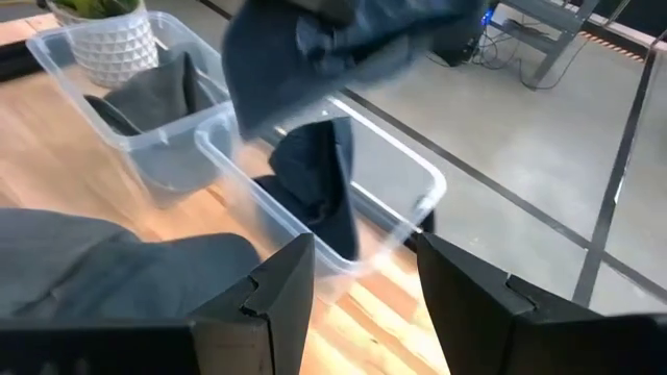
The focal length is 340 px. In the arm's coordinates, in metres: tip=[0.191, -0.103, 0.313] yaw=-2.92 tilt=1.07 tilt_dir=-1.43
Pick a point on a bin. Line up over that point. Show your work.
Bin: pixel (344, 208)
Going straight down, the gripper lands: below the image
Error right in the image ≈ 0.037 m
Error up in the image ≈ 0.217 m
Image right, in the arm's axes = (cos(yaw), sin(yaw)) = (cos(-2.92), sin(-2.92)) = (-0.976, -0.220)
Image up, in the arm's axes = (-sin(yaw), cos(yaw)) = (0.220, -0.976)
Move = error right × image right + error up × image up = 0.037 × (-0.976, -0.220) + 0.217 × (0.220, -0.976) = (0.012, -0.220) m
Goal = tip + move = (0.191, -0.103) + (0.012, -0.220) = (0.203, -0.323) m
Distance to move = √(0.012² + (-0.220)²) = 0.220 m
Lined up to begin with (within 0.02 m)? 0.220 ≥ 0.02, so no
